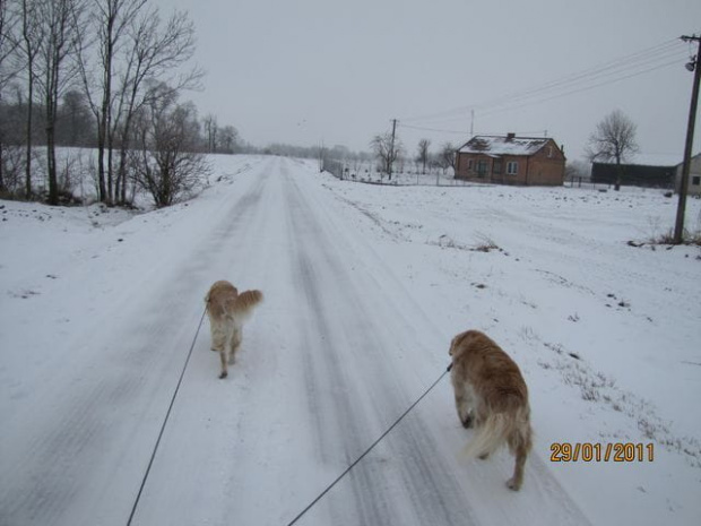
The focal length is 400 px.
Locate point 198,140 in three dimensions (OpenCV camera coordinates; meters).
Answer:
(-9.20, -7.38, 24.33)

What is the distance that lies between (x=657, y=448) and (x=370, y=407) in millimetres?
3227

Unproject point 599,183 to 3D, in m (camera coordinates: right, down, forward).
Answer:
(39.18, -12.44, 63.22)

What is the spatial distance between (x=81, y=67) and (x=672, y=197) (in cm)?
4670

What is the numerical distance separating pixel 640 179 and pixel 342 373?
74.5 metres

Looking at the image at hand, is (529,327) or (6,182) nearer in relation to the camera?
(529,327)

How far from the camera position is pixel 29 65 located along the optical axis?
20328mm

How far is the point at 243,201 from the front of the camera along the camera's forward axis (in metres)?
20.6

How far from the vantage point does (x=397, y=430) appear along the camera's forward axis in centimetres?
452

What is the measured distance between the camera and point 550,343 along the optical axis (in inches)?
286

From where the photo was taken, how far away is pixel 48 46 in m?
20.4

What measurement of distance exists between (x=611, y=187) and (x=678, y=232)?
48.5 metres

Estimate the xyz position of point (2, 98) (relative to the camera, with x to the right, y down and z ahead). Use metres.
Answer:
(-18.32, -8.64, 21.20)

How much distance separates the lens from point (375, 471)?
3904mm

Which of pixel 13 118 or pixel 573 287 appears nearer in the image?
pixel 573 287

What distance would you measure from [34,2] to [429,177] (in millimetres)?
53623

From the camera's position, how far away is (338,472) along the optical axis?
3.84 meters

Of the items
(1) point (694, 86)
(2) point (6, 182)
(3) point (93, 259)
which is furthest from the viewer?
(2) point (6, 182)

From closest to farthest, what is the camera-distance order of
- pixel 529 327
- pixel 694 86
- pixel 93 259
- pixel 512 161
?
pixel 529 327 < pixel 93 259 < pixel 694 86 < pixel 512 161

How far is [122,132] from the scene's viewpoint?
24.9m

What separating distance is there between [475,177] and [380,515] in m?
59.1

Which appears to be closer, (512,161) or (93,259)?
(93,259)

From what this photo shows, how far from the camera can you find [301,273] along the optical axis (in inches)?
384
